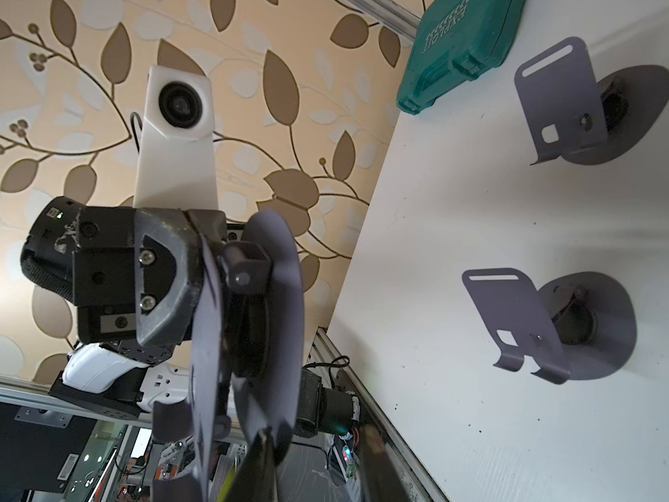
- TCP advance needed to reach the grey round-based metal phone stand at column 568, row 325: 154mm
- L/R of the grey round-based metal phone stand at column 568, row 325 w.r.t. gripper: Right
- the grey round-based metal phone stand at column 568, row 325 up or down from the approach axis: Down
